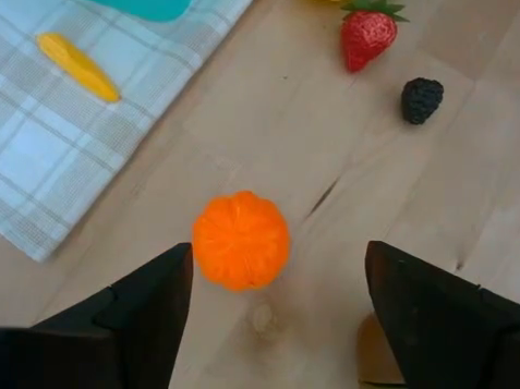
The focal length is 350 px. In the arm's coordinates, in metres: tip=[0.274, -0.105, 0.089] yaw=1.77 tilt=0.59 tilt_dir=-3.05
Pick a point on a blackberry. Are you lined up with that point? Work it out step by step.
Blackberry: pixel (421, 99)
Going straight down, the gripper lands at: (251, 266)
Offset right in the image ≈ 0.103 m
Offset up in the image ≈ 0.097 m
Image right, in the arm's axes = (cos(yaw), sin(yaw)) = (cos(1.77), sin(1.77)) = (-0.198, 0.980)
Image up, in the arm's axes = (-sin(yaw), cos(yaw)) = (-0.980, -0.198)
Move = offset right × image right + offset up × image up = 0.103 × (-0.198, 0.980) + 0.097 × (-0.980, -0.198) = (-0.115, 0.082) m
New position = tip + move = (0.274, -0.105) + (-0.115, 0.082) = (0.159, -0.023) m
Distance to move = √((-0.115)² + 0.082²) = 0.141 m
Lined up (within 0.02 m)? 0.141 ≥ 0.02, so no
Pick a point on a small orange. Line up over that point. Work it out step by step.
Small orange: pixel (240, 240)
Going straight down, the gripper lands at: (251, 266)
Offset right in the image ≈ -0.005 m
Offset up in the image ≈ 0.011 m
Image right, in the arm's axes = (cos(yaw), sin(yaw)) = (cos(1.77), sin(1.77)) = (-0.198, 0.980)
Image up, in the arm's axes = (-sin(yaw), cos(yaw)) = (-0.980, -0.198)
Move = offset right × image right + offset up × image up = -0.005 × (-0.198, 0.980) + 0.011 × (-0.980, -0.198) = (-0.010, -0.007) m
New position = tip + move = (0.274, -0.105) + (-0.010, -0.007) = (0.264, -0.112) m
Distance to move = √((-0.010)² + (-0.007)²) = 0.012 m
Already lined up (within 0.02 m)? 0.012 < 0.02, so yes
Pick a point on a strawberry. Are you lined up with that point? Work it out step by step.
Strawberry: pixel (366, 35)
Going straight down, the gripper lands at: (251, 266)
Offset right in the image ≈ 0.070 m
Offset up in the image ≈ 0.135 m
Image right, in the arm's axes = (cos(yaw), sin(yaw)) = (cos(1.77), sin(1.77)) = (-0.198, 0.980)
Image up, in the arm's axes = (-sin(yaw), cos(yaw)) = (-0.980, -0.198)
Move = offset right × image right + offset up × image up = 0.070 × (-0.198, 0.980) + 0.135 × (-0.980, -0.198) = (-0.146, 0.042) m
New position = tip + move = (0.274, -0.105) + (-0.146, 0.042) = (0.128, -0.063) m
Distance to move = √((-0.146)² + 0.042²) = 0.152 m
Lined up (within 0.02 m)? 0.152 ≥ 0.02, so no
